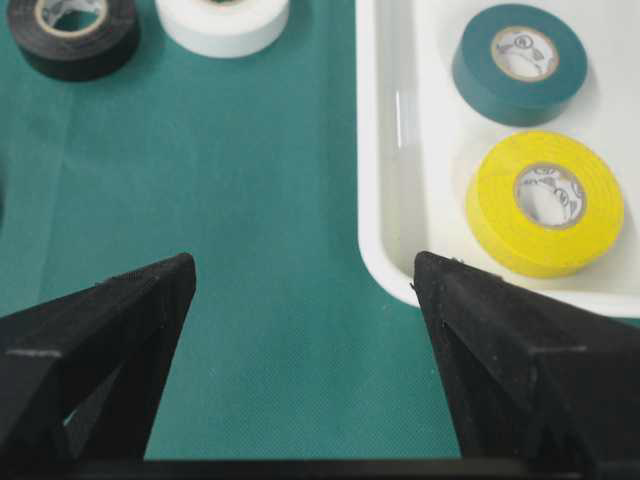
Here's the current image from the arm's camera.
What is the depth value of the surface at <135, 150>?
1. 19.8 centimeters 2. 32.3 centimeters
2.
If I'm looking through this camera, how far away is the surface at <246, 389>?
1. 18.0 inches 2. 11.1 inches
2.
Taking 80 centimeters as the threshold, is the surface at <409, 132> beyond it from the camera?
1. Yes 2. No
2.
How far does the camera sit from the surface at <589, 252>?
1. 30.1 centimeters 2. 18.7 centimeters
1.
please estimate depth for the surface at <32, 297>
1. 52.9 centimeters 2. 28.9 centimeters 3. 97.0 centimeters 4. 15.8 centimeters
2.
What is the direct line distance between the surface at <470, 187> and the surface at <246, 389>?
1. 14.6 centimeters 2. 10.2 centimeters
1.
